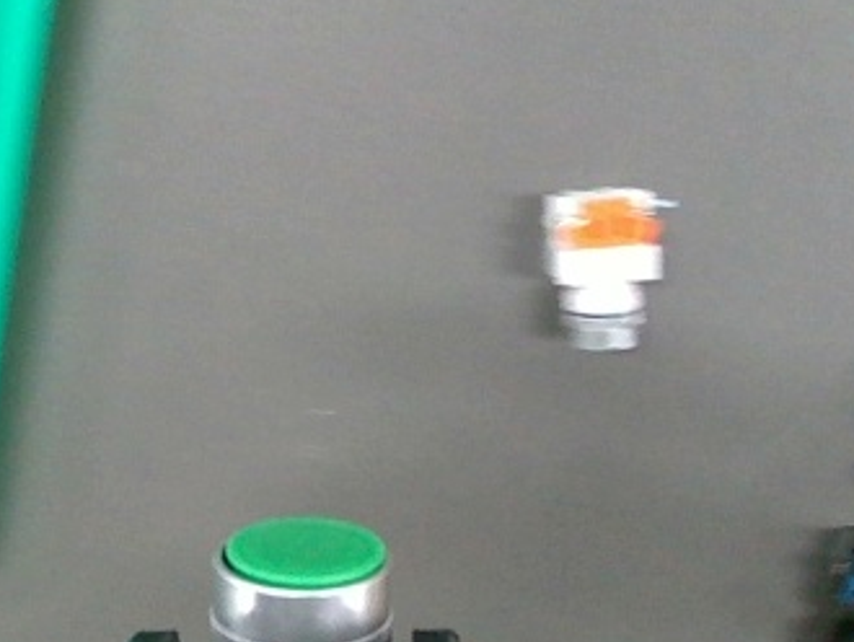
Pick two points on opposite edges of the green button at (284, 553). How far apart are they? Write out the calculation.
Actual span ≈ 2.3 cm
Endpoints: (226, 553), (384, 553)
Span in the image = 384 - 226 = 158 px
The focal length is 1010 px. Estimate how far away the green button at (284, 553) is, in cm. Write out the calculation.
Depth = focal length × actual span / span in the image = 1010 × 2.3 / 158 = 14.7 cm
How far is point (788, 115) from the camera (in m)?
0.408
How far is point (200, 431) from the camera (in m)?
0.450
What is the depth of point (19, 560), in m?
0.470
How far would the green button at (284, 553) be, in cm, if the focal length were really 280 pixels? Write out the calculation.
Depth = focal length × actual span / span in the image = 280 × 2.3 / 158 = 4.1 cm
